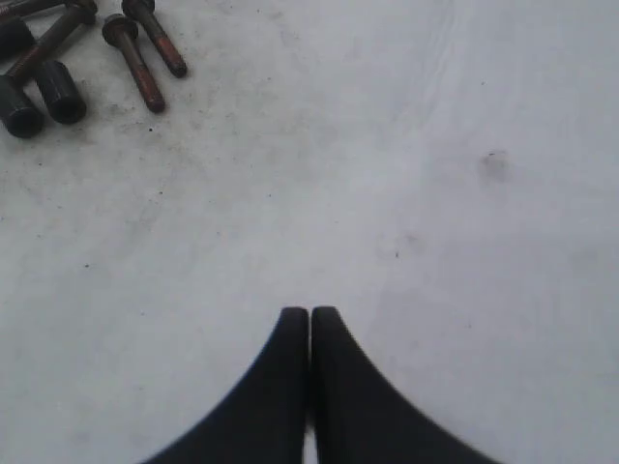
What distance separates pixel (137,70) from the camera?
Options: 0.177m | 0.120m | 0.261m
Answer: 0.261m
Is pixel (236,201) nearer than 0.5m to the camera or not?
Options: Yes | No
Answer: Yes
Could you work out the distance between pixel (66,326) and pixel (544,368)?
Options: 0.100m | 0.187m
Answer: 0.187m
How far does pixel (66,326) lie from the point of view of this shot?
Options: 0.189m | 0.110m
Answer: 0.189m
